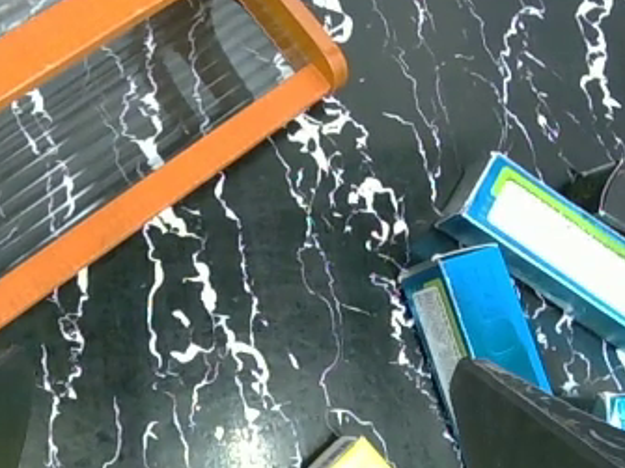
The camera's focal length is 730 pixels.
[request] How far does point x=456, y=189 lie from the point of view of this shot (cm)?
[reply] 47.0 centimetres
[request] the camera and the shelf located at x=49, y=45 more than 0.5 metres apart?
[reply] no
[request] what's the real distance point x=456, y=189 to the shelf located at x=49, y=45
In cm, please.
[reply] 28.1 centimetres
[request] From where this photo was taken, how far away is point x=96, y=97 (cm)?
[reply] 42.6 centimetres
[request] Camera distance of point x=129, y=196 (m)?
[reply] 0.395 metres
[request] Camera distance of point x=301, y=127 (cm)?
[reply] 45.9 centimetres
